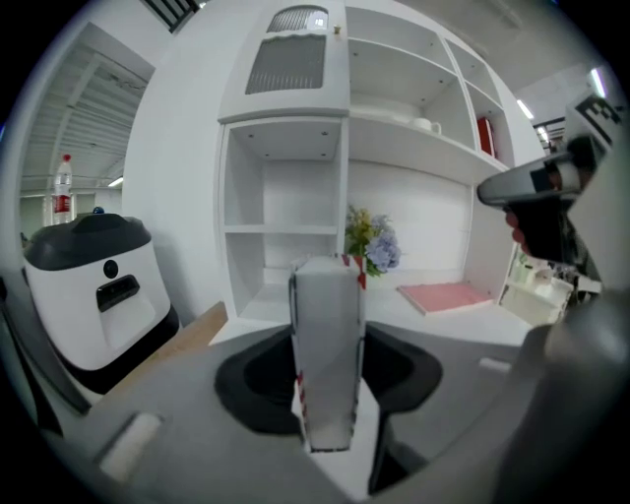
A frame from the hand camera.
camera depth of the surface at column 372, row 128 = 292 mm
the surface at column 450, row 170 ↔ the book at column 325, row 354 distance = 722 mm
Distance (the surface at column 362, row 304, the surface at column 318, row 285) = 29 mm
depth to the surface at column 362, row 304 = 83 mm
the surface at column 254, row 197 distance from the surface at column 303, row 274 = 487 mm
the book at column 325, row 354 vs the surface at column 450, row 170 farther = the surface at column 450, row 170
